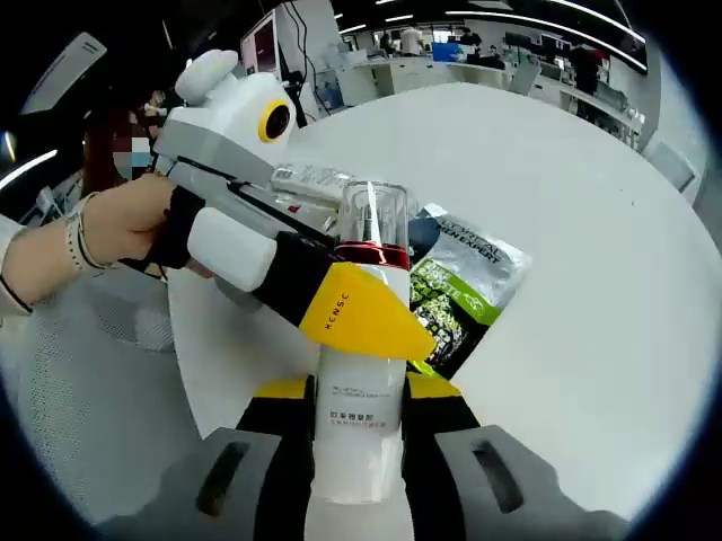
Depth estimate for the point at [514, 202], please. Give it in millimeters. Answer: 211 mm
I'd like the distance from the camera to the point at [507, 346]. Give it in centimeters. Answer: 13.2 cm
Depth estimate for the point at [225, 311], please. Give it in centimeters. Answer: 20.2 cm
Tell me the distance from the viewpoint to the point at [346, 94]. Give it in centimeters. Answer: 275.1 cm
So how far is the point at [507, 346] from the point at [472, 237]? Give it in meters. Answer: 0.098 m
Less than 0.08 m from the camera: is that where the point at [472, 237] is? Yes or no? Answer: no
